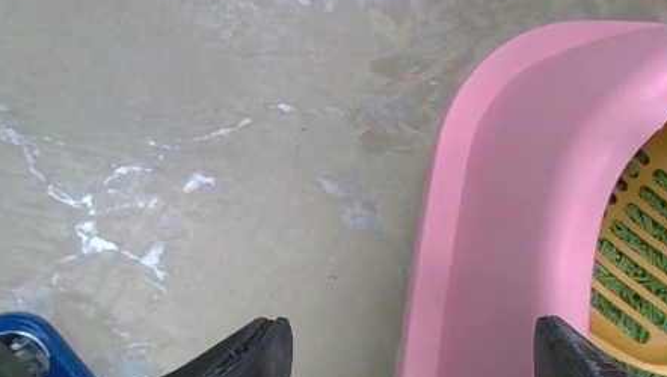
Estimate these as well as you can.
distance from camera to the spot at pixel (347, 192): 30.6 centimeters
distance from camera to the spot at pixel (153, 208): 29.7 centimeters
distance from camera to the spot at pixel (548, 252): 15.9 centimeters
